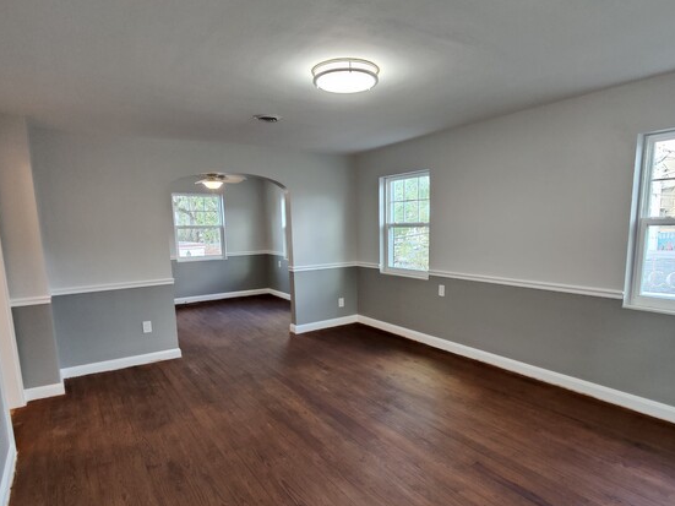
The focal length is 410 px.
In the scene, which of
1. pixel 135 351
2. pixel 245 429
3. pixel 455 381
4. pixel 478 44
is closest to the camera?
pixel 478 44

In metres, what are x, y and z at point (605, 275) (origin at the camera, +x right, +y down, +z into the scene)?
(2.11, 0.18, 3.10)

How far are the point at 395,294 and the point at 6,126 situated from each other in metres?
4.14

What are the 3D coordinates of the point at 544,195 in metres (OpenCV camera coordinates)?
(1.79, -0.48, 3.50)

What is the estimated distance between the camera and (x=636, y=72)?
2716mm

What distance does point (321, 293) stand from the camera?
568 centimetres

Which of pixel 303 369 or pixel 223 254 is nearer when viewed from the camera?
pixel 303 369

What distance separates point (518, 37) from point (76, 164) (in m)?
3.93

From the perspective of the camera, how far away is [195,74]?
2.67 metres

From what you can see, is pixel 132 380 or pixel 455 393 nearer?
pixel 455 393

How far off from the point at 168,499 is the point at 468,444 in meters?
1.86

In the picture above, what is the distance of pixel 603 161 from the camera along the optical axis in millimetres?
3108

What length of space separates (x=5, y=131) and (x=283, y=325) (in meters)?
3.75

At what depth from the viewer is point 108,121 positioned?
3.78 metres

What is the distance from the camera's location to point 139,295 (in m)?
4.42

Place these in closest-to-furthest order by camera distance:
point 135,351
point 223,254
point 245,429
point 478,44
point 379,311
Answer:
point 478,44 < point 245,429 < point 135,351 < point 379,311 < point 223,254

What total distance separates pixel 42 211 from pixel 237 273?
451 cm

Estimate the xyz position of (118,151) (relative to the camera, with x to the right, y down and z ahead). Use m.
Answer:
(-2.16, -0.99, 4.29)

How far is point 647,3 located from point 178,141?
13.4 ft

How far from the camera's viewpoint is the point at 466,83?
9.46 feet

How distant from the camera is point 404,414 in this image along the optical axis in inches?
120

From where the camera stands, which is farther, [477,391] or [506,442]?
[477,391]

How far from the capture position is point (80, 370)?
416 centimetres
